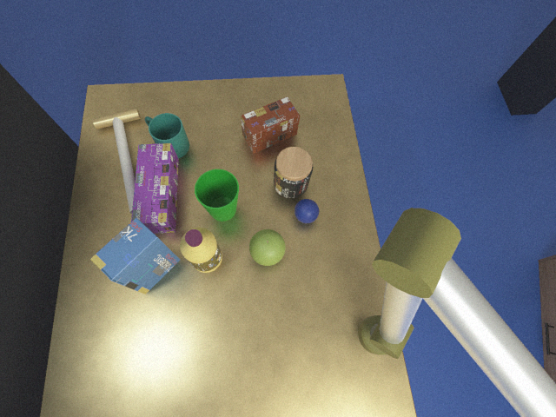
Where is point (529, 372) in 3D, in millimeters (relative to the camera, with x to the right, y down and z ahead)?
(221, 144, 293)

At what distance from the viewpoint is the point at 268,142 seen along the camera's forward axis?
2.743 feet

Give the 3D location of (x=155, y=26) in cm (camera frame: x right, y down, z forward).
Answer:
(-79.1, -117.9, 215.4)

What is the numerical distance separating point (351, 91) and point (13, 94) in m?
1.673

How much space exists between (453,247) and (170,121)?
2.313 ft

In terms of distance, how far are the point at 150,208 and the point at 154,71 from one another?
1.624m

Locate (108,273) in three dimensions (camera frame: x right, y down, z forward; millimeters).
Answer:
(-283, 108, 553)

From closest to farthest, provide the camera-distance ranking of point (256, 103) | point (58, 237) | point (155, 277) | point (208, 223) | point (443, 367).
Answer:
point (155, 277)
point (208, 223)
point (256, 103)
point (58, 237)
point (443, 367)

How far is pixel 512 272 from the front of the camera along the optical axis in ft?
5.399

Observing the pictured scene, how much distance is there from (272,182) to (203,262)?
0.277 metres

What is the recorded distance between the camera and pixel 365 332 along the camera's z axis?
2.187 ft

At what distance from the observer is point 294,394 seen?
2.137ft

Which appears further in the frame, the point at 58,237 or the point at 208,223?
the point at 58,237

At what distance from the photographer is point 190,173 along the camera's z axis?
0.821 meters

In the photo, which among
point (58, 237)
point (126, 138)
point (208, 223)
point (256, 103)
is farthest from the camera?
point (58, 237)

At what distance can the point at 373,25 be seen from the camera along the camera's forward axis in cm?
224.1

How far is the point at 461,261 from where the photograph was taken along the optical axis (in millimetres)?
1654

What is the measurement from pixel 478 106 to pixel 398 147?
2.017ft

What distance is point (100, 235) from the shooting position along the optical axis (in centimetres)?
75.3

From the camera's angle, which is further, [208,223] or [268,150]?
[268,150]

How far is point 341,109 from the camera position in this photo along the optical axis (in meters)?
0.913

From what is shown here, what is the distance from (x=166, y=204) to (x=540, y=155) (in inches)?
84.32

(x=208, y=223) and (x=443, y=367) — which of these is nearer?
(x=208, y=223)
